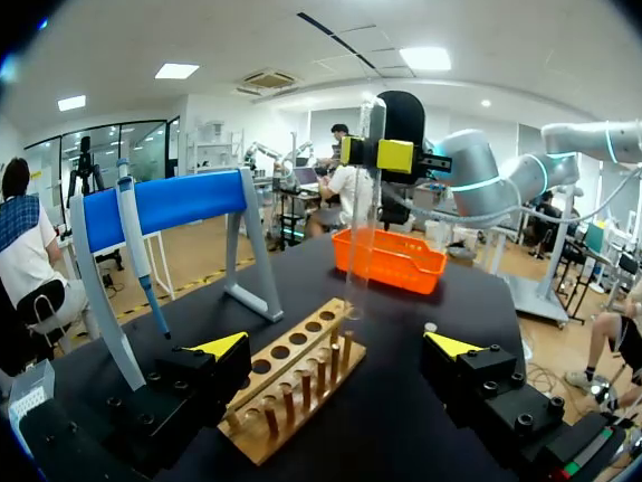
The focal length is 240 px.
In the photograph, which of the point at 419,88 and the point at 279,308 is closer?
the point at 279,308

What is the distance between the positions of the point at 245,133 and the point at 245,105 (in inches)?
27.24

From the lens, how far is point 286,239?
9.230 ft

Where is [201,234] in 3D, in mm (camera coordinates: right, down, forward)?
(-1824, -114, 3299)

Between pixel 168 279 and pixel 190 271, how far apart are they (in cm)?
59.5

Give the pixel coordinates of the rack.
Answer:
(290, 383)

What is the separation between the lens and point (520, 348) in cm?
30.7

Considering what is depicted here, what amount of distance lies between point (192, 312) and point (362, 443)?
0.39 meters

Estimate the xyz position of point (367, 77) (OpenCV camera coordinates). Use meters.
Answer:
(0.745, -2.779, 3.276)

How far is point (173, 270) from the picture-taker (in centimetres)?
216.9

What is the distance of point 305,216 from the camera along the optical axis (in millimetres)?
3024

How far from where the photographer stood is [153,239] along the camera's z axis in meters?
3.00

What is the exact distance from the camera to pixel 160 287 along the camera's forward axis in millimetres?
1813

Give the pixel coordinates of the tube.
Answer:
(361, 209)

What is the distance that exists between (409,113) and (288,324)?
0.39 meters

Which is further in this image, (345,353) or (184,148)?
(184,148)

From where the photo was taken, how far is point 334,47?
2.29 meters

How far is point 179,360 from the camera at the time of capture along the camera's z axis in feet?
0.21

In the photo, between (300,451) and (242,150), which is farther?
(242,150)
